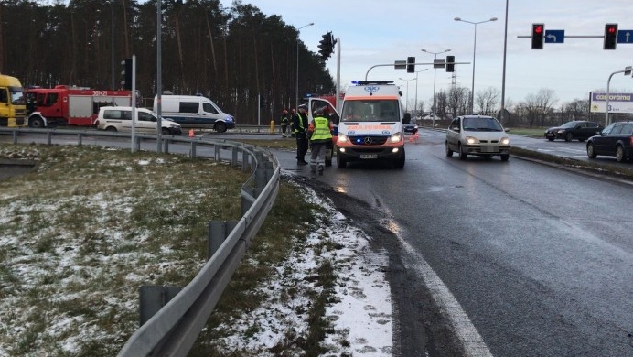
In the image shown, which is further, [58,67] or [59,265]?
[58,67]

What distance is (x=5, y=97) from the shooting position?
102 ft

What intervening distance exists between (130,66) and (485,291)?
17.1 m

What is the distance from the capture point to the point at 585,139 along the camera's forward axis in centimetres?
4669

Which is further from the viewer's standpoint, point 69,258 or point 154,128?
point 154,128

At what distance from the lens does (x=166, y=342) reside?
9.70 ft

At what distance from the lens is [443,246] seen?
7.58 meters

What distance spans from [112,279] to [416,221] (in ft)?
15.3

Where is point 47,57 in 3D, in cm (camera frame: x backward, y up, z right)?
(-5654, 1148, -2551)

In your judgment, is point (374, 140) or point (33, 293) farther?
point (374, 140)

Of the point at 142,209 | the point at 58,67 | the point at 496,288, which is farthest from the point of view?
the point at 58,67

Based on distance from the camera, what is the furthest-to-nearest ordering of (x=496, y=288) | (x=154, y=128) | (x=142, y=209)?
(x=154, y=128)
(x=142, y=209)
(x=496, y=288)

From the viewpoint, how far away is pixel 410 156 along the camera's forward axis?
76.4 ft

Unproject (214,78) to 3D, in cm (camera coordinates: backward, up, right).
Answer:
(-6097, 1013, -1031)

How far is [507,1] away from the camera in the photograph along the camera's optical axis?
3233 centimetres

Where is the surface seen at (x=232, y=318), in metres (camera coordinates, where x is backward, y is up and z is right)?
(-4.78, -1.10, -0.66)

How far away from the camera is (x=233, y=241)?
4600 mm

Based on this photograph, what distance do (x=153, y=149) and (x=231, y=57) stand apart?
38961 millimetres

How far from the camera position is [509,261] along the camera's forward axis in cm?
686

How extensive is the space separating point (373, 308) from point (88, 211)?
25.0 feet

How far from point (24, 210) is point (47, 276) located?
17.5 ft

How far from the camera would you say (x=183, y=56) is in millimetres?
57021

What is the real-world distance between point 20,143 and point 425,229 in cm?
1987
